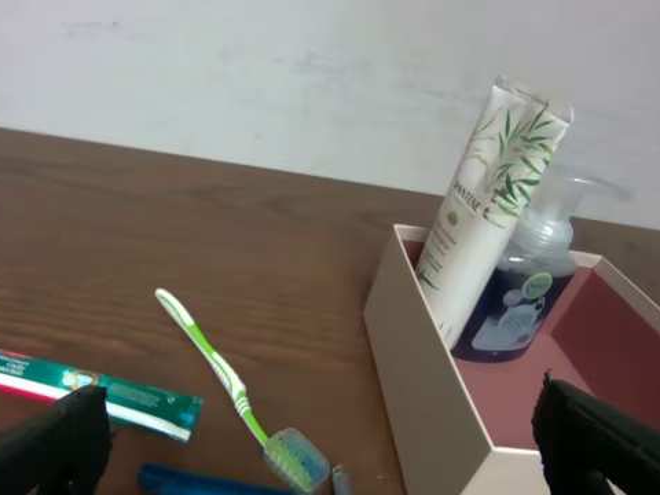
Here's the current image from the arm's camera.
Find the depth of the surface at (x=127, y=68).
It's about 51.6 cm away.
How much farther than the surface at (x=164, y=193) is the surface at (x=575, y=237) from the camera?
16.5 cm behind.
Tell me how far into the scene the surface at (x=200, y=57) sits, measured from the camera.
52.1 cm or so.
